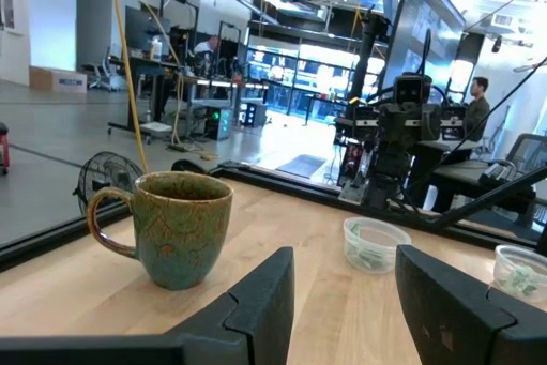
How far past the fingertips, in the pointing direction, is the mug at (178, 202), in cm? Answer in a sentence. For the fingertips to be even with the mug, the arm must advance 22.2cm.
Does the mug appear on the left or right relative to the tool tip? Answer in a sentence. The lateral correction needed for the mug is to the left.
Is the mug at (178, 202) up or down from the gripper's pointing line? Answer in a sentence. In the end effector's frame, the vertical direction toward the mug at (178, 202) is down.
